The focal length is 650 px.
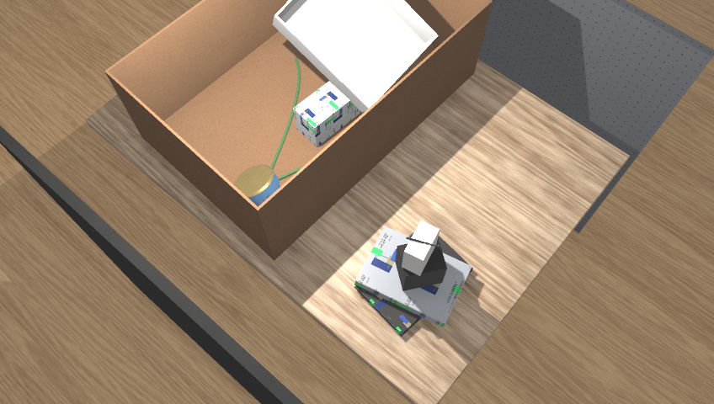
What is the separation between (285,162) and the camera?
131.4 centimetres

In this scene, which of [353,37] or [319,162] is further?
[353,37]

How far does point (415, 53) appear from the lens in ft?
4.260

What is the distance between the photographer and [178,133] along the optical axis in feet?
4.417

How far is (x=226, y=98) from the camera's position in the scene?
138.4cm

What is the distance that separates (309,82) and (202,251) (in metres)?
0.862

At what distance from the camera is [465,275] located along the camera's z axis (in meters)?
1.167

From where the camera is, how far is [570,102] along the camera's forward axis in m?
1.662

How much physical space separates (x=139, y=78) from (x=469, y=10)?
2.134 feet

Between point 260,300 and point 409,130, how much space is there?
885 millimetres

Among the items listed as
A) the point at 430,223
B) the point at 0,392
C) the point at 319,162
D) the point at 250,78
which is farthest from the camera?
the point at 0,392

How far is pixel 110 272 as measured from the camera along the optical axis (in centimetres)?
202.1

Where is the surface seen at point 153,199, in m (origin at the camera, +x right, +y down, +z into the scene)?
(-0.670, -0.010, 2.134)

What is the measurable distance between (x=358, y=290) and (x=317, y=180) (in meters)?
0.222

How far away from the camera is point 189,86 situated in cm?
134.9

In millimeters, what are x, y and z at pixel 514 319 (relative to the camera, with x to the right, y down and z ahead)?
(475, 353, 1950)

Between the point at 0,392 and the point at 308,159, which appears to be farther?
the point at 0,392

